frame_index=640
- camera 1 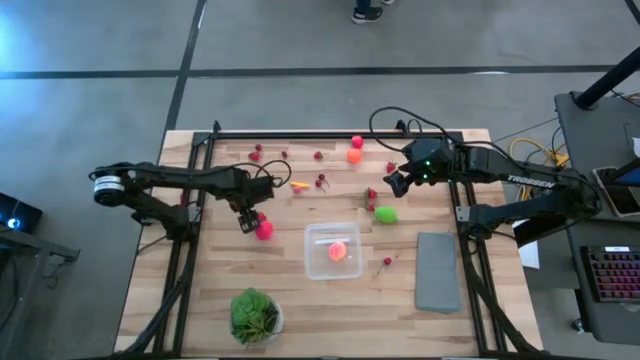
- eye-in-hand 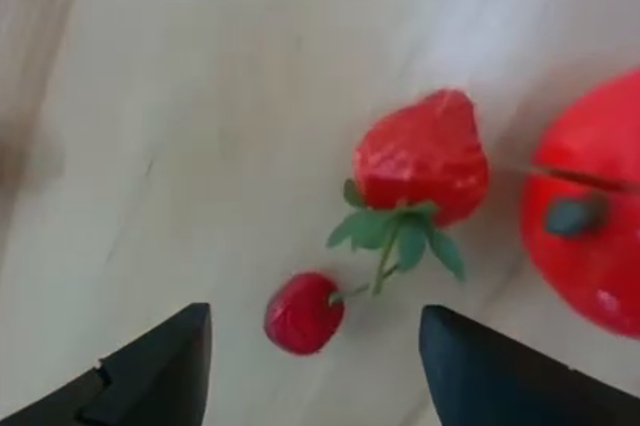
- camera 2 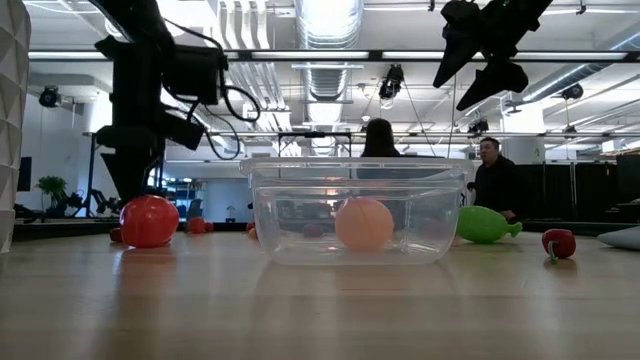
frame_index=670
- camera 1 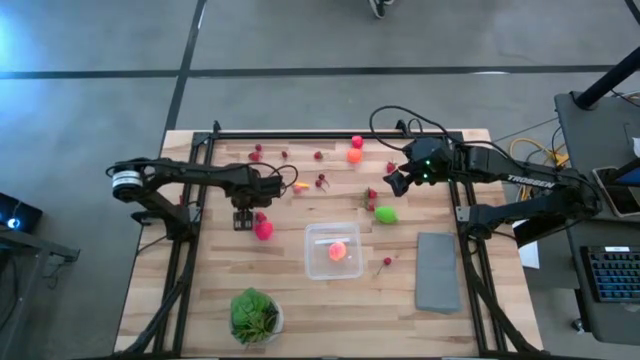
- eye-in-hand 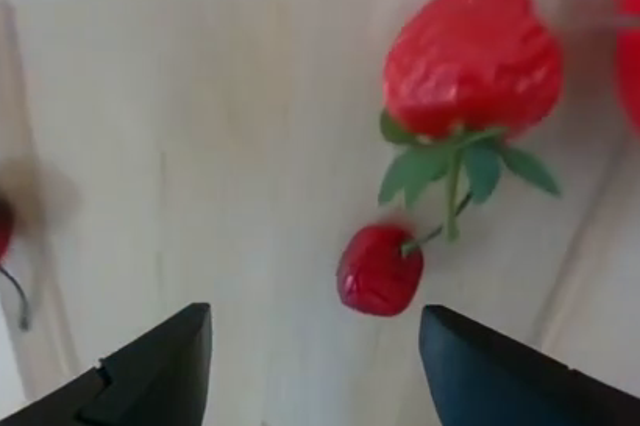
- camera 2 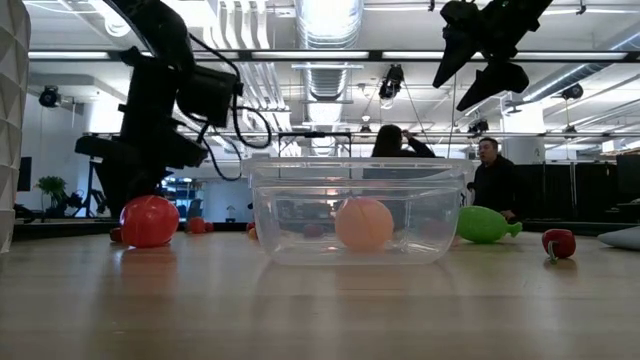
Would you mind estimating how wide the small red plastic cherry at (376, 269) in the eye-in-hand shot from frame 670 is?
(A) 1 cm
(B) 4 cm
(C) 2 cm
(C)
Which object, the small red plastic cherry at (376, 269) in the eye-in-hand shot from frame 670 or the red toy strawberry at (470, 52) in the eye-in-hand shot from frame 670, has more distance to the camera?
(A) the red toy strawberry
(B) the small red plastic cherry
(B)
